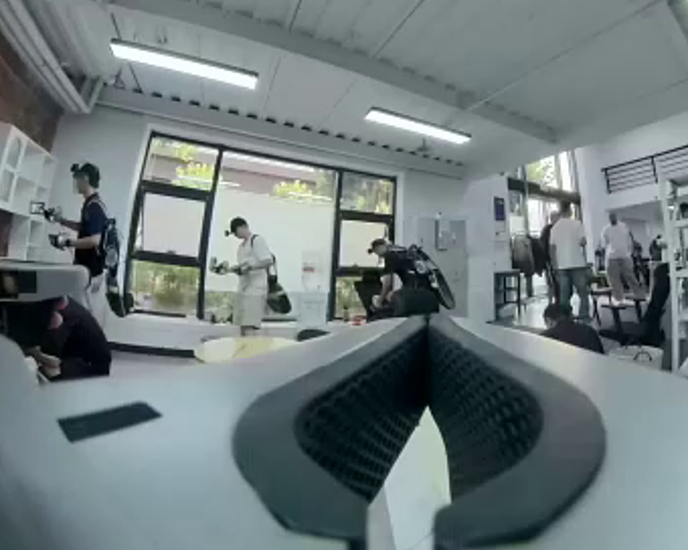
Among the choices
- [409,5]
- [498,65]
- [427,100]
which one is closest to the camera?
[409,5]

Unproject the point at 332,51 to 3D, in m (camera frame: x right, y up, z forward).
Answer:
(-0.177, 1.668, 1.969)

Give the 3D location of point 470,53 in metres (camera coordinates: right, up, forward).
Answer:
(0.934, 1.713, 1.824)

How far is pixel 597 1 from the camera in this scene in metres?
0.956

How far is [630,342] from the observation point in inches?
81.32

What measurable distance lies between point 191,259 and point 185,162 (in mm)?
1231

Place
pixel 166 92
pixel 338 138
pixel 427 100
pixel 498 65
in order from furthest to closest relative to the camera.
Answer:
pixel 338 138 → pixel 166 92 → pixel 427 100 → pixel 498 65

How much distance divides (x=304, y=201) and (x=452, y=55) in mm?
2835

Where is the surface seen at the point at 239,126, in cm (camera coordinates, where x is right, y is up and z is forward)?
(-137.3, 173.1, 354.9)

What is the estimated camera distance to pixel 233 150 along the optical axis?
3.945 m

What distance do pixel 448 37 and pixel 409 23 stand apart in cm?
33.0

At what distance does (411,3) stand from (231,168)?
3186 millimetres

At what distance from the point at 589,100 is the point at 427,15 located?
6.874 ft

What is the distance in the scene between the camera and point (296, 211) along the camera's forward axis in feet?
13.940

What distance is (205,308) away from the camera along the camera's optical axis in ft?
12.989

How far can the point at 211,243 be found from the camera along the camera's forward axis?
13.014ft

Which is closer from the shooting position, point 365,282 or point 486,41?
point 486,41

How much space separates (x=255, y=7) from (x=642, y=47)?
3.083 meters

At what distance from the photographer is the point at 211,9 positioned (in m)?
1.665

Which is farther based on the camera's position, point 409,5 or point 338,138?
point 338,138

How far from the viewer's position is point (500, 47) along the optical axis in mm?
1675

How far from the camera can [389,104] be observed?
2856 millimetres

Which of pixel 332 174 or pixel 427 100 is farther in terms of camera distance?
pixel 332 174
